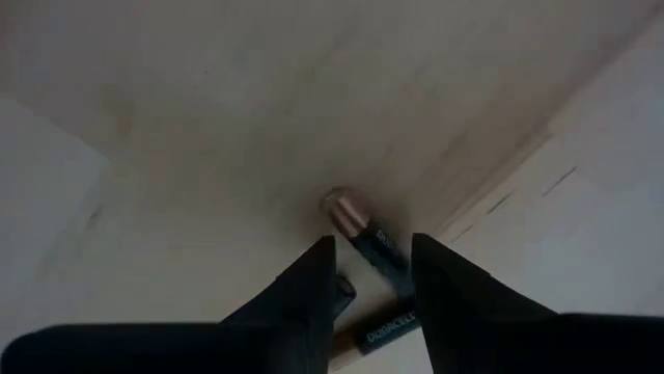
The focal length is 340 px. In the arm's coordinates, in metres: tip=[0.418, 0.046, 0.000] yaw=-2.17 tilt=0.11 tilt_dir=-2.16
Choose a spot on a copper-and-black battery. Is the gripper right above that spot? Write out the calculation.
Copper-and-black battery: pixel (358, 238)
Spot straight below the gripper: (367, 246)
Gap right in the image ≈ -0.004 m
Gap up in the image ≈ 0.004 m
Image right, in the arm's axes = (cos(yaw), sin(yaw)) = (cos(-2.17), sin(-2.17)) = (-0.564, -0.826)
Image up, in the arm's axes = (-sin(yaw), cos(yaw)) = (0.826, -0.564)
Move = gap right × image right + gap up × image up = -0.004 × (-0.564, -0.826) + 0.004 × (0.826, -0.564) = (0.006, 0.001) m
New position = tip + move = (0.418, 0.046) + (0.006, 0.001) = (0.424, 0.047) m
Length of the move = √(0.006² + 0.001²) = 0.006 m
Lined up (within 0.02 m)? 0.006 < 0.02, so yes
